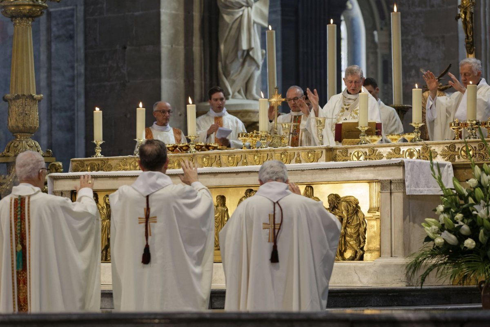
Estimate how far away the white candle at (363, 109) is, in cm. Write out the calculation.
Edges: (363, 92), (363, 126)
Actual span: about 26.6 cm
Apparent span = 126 - 92 = 34 px
Focal length: about 1690 px
Depth = focal length * actual span / apparent span = 1690 * 26.6 / 34 = 1322.2 cm
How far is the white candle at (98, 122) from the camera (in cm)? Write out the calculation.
Edges: (97, 107), (98, 141)
Actual span: about 29.9 cm
Apparent span = sqrt((98 - 97)^2 + (141 - 107)^2) = 34 px
Depth = focal length * actual span / apparent span = 1690 * 29.9 / 34 = 1486.2 cm
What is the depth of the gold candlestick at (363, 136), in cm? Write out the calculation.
Edges: (363, 125), (363, 144)
Actual span: about 15.1 cm
Apparent span = 144 - 125 = 19 px
Depth = focal length * actual span / apparent span = 1690 * 15.1 / 19 = 1343.1 cm
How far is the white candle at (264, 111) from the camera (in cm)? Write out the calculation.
Edges: (263, 94), (263, 131)
Actual span: about 30.6 cm
Apparent span = 131 - 94 = 37 px
Depth = focal length * actual span / apparent span = 1690 * 30.6 / 37 = 1397.7 cm
